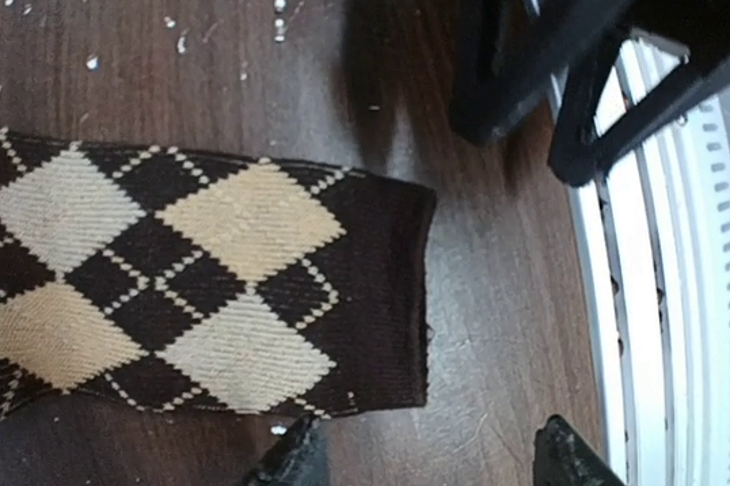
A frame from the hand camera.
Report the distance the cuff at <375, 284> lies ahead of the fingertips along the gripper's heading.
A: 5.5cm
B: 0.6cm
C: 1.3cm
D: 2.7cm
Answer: A
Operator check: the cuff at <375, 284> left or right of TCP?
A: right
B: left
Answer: B
